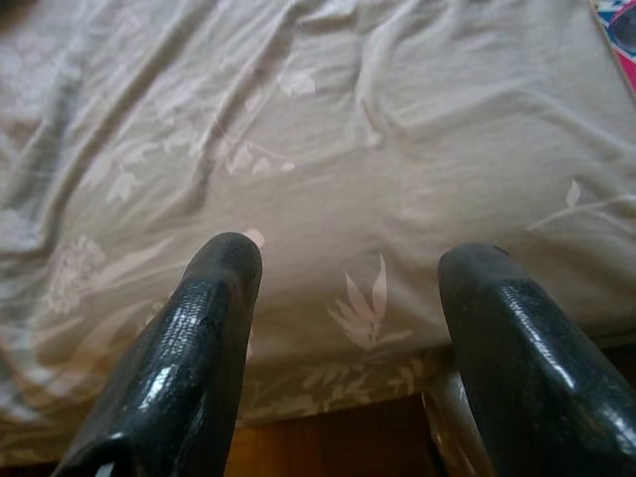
the spot at (303, 43) vs the spot at (216, 208), which is further away
Answer: The spot at (303, 43) is the more distant one.
the spot at (20, 72) vs the spot at (504, 41), which is further away
Answer: The spot at (20, 72) is the more distant one.
Compute the norm of the vector from the spot at (426, 195) to the spot at (216, 208). Round it.
Answer: The distance is about 16 cm.
Looking at this photo, what's the depth of the spot at (280, 281)? Round it.
Answer: Looks like 28 cm.
For this image, determine the depth of the spot at (292, 313). Round it.
Answer: Close to 28 cm.
Along the viewing direction, how far away is the spot at (426, 195)? Round it.
Answer: It's roughly 28 cm from the lens.
